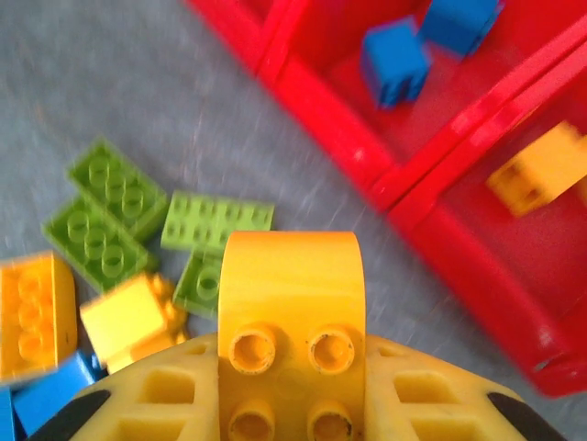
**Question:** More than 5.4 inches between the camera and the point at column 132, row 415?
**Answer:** No.

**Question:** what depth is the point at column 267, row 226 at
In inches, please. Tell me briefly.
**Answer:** Estimated at 8.4 inches.

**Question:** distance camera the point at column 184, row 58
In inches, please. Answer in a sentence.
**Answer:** It's roughly 10.8 inches from the lens.

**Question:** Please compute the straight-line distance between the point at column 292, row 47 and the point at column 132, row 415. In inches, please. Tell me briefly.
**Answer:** Roughly 8.1 inches.

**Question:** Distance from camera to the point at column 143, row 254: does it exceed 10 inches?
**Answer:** No.

